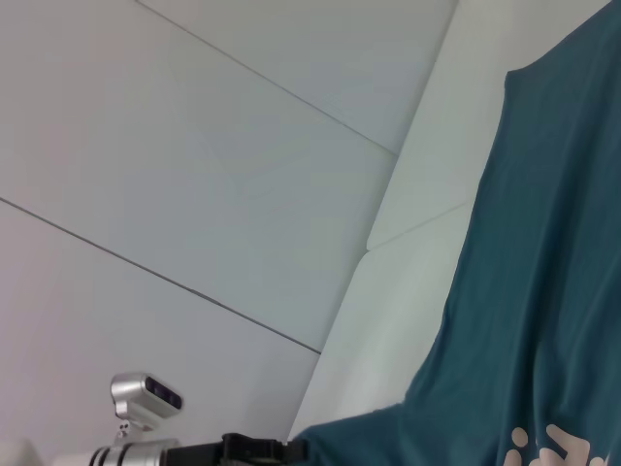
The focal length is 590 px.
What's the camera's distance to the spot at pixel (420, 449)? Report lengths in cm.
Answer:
Looks like 50 cm.
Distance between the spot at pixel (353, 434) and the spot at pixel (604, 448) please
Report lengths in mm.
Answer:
I get 250 mm.
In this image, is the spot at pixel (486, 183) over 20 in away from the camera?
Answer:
yes
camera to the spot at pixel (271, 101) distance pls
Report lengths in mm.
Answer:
It's roughly 1006 mm from the lens.
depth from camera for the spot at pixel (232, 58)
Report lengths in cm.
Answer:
Roughly 100 cm from the viewpoint.
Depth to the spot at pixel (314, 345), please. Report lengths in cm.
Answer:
It's 93 cm away.
